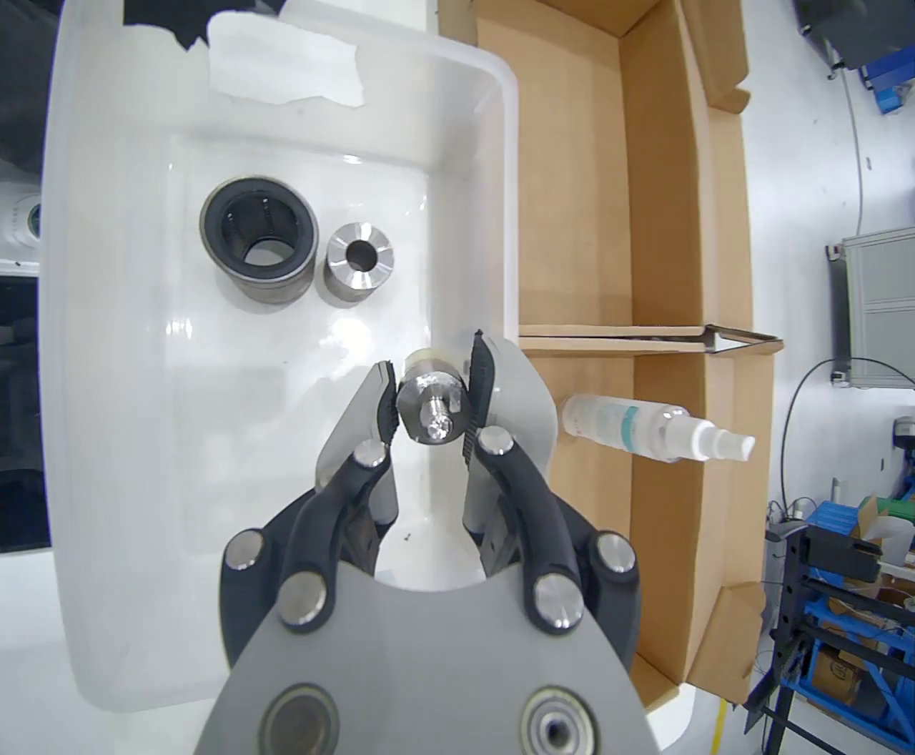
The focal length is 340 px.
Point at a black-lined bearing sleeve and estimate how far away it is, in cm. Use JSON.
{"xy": [259, 239], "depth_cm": 21.4}
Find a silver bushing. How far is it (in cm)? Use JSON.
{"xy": [359, 262], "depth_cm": 20.8}
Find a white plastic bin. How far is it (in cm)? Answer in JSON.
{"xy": [500, 214], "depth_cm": 18.1}
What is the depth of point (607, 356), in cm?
32.5
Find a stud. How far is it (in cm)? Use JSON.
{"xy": [422, 397], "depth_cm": 11.0}
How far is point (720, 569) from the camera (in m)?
0.409
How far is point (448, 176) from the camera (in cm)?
24.6
